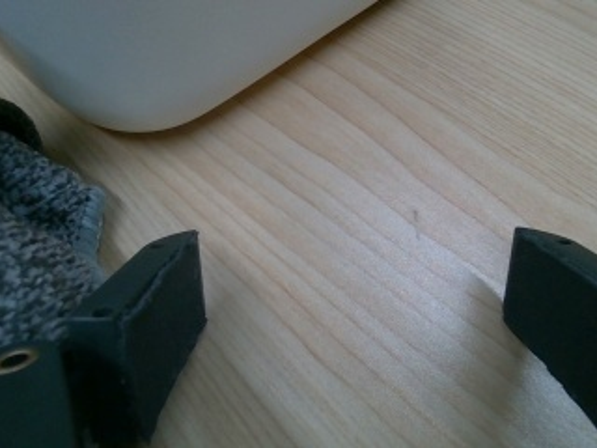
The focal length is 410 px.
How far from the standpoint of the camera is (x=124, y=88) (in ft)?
0.392

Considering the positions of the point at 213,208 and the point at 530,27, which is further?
the point at 530,27

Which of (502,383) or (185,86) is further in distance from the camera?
(185,86)

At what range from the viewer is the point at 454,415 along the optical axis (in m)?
0.097

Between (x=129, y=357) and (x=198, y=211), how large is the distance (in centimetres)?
7.0

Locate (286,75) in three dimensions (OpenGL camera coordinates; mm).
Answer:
(-4, 55, -151)

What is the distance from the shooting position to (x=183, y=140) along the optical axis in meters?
0.141

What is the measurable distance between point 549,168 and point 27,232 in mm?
147

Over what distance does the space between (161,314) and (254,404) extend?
0.143 feet

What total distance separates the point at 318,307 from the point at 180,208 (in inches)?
2.11

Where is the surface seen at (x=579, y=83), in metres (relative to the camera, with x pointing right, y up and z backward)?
(0.103, 0.052, -0.142)

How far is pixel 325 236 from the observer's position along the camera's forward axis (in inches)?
4.77

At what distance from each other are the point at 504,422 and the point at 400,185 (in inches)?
2.78

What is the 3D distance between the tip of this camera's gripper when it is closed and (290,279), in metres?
0.020

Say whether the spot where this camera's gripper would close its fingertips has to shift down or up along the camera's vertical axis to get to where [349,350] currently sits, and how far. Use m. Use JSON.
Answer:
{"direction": "down", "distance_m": 0.027}

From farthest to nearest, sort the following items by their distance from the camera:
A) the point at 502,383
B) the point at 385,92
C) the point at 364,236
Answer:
the point at 385,92
the point at 364,236
the point at 502,383

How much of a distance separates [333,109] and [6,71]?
0.417 ft

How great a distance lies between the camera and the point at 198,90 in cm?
12.9

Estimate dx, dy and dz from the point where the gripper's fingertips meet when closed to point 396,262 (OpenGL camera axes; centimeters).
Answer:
(1.3, -0.5, -0.4)

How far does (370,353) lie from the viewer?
0.345 feet

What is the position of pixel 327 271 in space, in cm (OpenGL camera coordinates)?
(0.8, -1.4, -11.6)

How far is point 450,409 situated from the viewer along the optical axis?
98 mm

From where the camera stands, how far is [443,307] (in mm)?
109

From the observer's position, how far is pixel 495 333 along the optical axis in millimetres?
105

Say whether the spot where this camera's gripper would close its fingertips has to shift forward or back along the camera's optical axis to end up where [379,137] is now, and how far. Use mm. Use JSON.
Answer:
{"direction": "forward", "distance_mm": 24}

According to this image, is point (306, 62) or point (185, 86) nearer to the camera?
point (185, 86)

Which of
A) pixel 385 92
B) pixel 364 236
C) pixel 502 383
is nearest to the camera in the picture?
pixel 502 383
